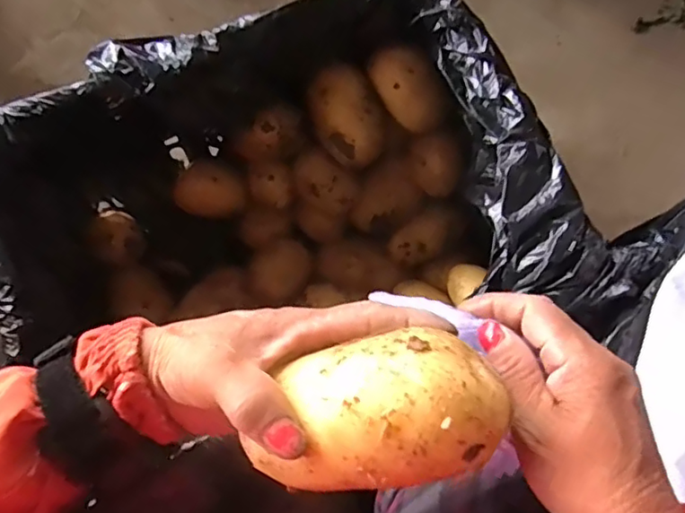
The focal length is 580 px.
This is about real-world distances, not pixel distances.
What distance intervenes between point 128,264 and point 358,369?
1.842ft

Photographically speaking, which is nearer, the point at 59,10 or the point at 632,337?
the point at 632,337

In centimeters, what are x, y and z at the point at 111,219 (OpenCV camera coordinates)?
(-27.6, -4.5, 69.6)

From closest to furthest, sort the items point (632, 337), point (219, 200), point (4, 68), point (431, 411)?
point (431, 411)
point (632, 337)
point (219, 200)
point (4, 68)

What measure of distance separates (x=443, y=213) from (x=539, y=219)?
0.21 metres

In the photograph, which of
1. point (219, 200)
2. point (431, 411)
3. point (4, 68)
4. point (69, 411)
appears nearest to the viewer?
point (431, 411)

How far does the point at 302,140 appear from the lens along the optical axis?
665 mm

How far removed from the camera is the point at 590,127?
34.76 inches

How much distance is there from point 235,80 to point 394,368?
43.3 cm

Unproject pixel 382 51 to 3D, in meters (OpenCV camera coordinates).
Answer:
(0.041, -0.212, 0.601)

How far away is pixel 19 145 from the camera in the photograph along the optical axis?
1.731 feet

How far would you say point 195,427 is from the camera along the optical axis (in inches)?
11.19

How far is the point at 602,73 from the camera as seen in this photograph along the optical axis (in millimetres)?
919

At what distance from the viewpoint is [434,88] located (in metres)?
0.61

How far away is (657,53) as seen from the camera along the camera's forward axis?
934 millimetres

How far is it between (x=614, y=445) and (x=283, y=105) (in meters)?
0.49

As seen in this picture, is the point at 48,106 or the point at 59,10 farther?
the point at 59,10

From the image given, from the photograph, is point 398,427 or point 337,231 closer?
point 398,427

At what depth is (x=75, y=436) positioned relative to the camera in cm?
26.1

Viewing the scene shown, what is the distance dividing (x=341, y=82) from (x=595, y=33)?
0.56 meters

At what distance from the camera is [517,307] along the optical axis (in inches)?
10.40

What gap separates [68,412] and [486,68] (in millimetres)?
460

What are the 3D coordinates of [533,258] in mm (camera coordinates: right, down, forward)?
(162, 2, 495)
